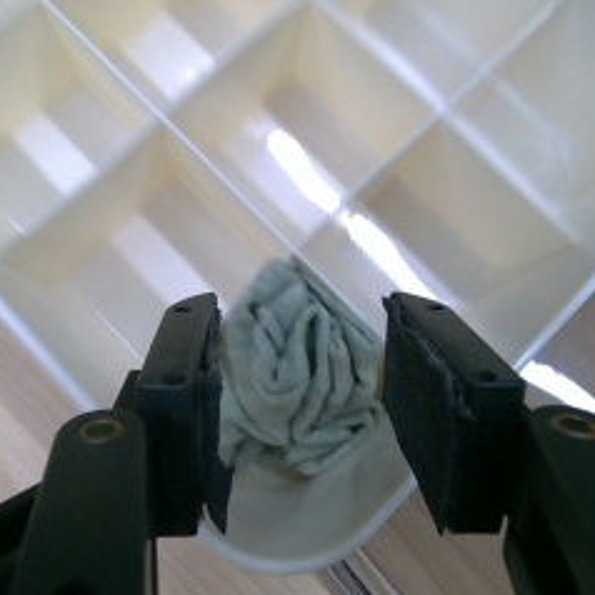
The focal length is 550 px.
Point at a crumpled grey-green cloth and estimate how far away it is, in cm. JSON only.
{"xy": [298, 368], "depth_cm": 14.5}
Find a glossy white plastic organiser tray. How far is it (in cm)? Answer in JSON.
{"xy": [528, 161], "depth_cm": 21.2}
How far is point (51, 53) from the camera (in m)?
0.190
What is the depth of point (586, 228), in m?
0.172
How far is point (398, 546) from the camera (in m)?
0.191
